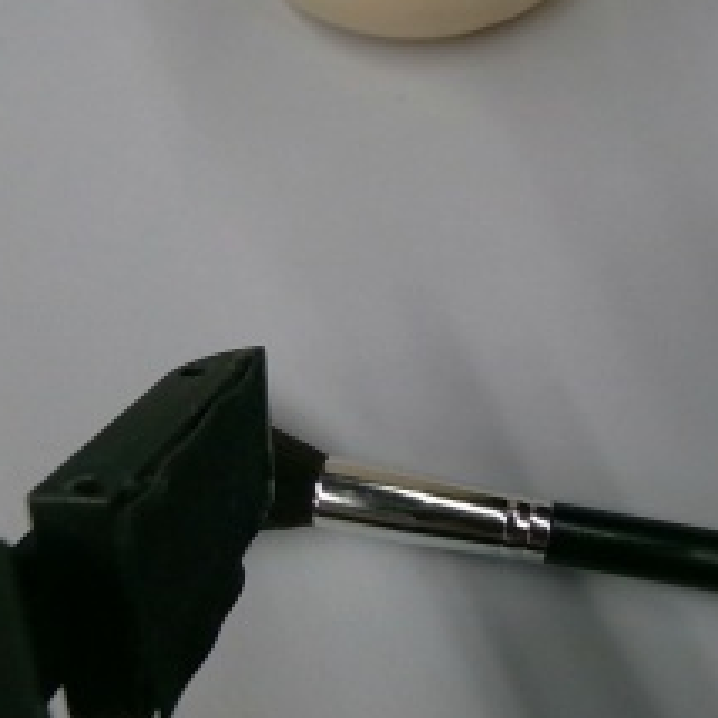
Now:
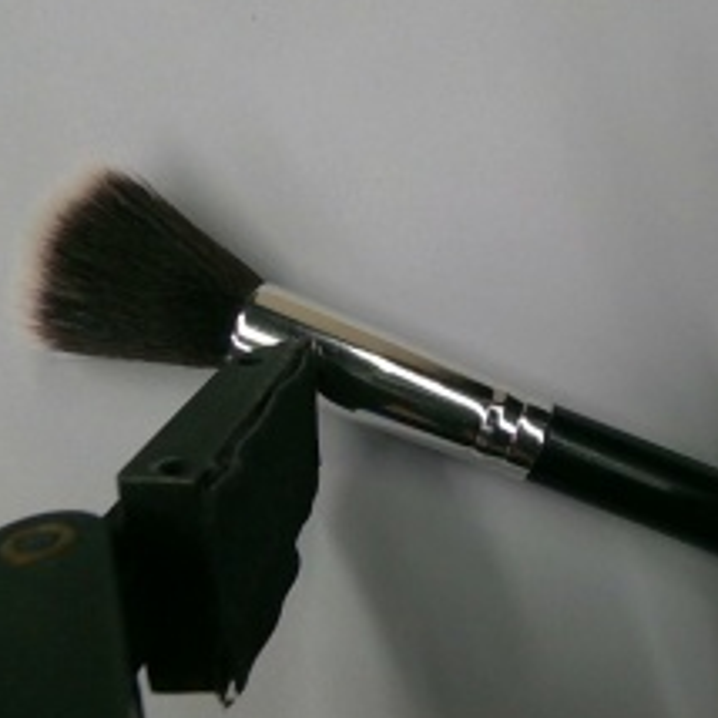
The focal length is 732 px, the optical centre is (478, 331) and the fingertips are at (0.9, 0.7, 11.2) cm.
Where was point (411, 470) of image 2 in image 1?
[459, 578]
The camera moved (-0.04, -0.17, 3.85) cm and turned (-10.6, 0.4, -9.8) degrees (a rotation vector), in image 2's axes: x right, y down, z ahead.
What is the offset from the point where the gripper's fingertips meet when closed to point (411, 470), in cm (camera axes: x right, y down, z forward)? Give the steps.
Same point in image 1: (459, 578)
Lens distortion: small
Corrected for the turn = (459, 578) rotated by (10.6, -0.4, 9.8) degrees = (426, 428)
Disparity in y = 428 - 470 = -42 px
Pixels from centre = 428 - 331 = 97 px
Depth = (focal length * move down - pixels from centre * move ahead) / disparity = (732 * (-0.17) - 97 * 3.85) / (-42) = (-124.44 - 373.45) / (-42) = -497.89 / (-42) = 11.9 cm
Right of the camera = (x - centre x) * depth / focal length = (411 - 478) * 11.9 / 732 = -1.1 cm
Down from the camera = (y - centre y) * depth / focal length = (470 - 331) * 11.9 / 732 = 2.3 cm
Offset = (right, down, depth) - fingertips = (-1.1, 2.3, 11.9) - (0.9, 0.7, 11.2) = (-2.0, 1.6, 0.7) cm
Between the fingers? maybe
